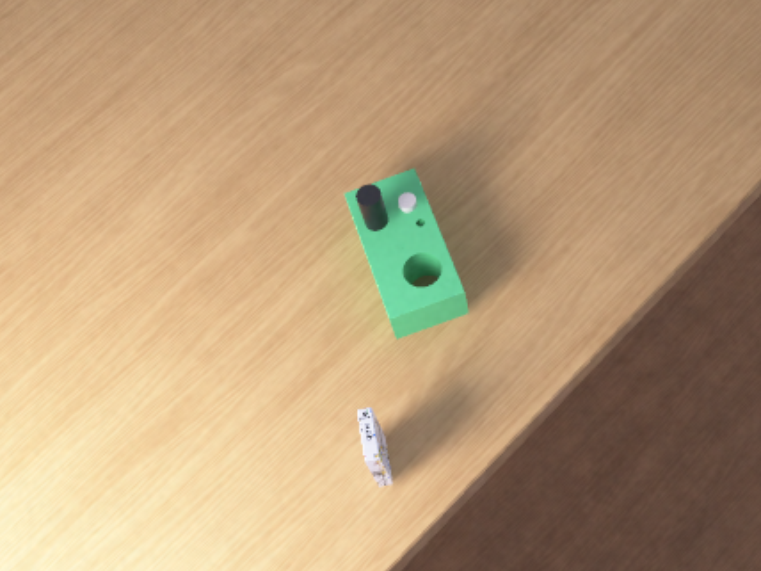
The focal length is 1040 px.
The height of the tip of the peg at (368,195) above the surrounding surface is 4.1 cm.
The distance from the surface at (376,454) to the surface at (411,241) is 20.4 cm.
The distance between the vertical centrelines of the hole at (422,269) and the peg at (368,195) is 6.6 cm.
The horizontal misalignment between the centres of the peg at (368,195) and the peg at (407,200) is 3.1 cm.
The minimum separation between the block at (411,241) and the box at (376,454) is 8.8 cm.
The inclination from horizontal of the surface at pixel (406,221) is 1°.
